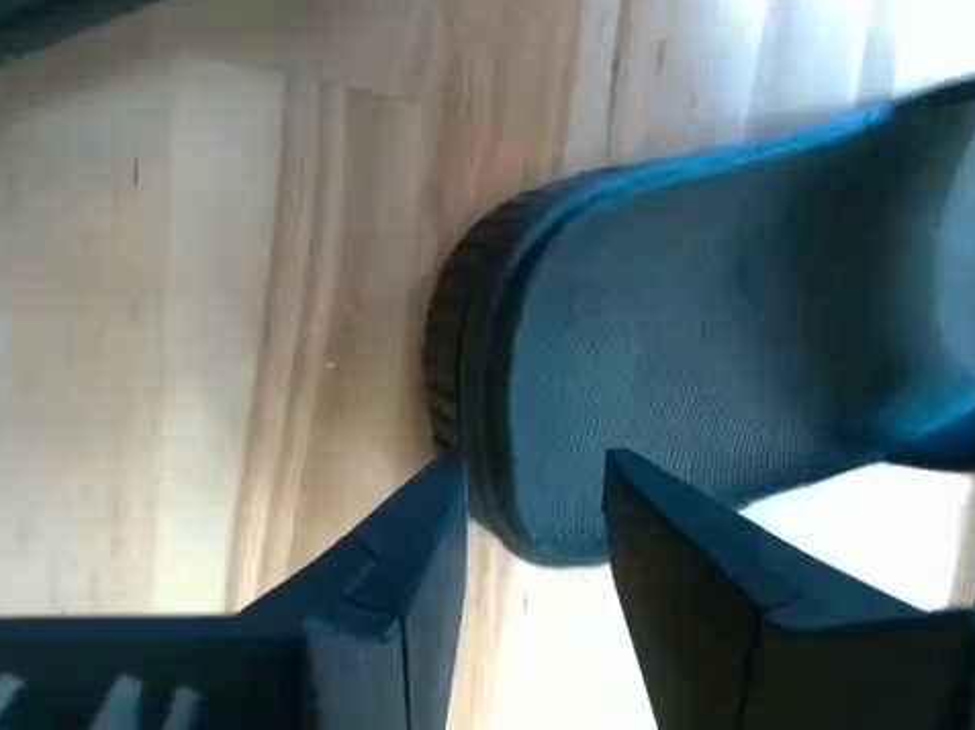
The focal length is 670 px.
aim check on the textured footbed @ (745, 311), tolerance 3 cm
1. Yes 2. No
2

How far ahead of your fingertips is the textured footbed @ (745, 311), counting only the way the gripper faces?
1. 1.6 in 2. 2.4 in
2

